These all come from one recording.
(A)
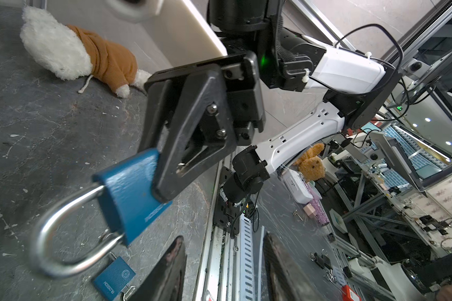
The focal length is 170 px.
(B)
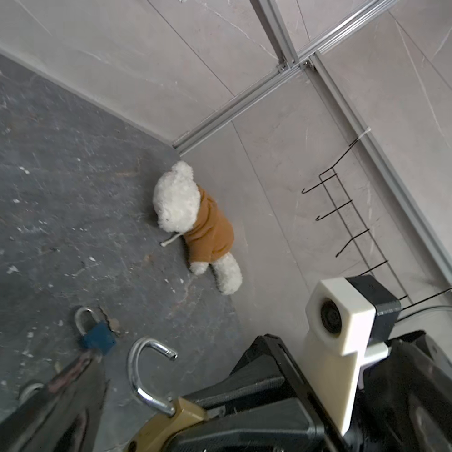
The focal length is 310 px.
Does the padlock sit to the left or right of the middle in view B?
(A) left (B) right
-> A
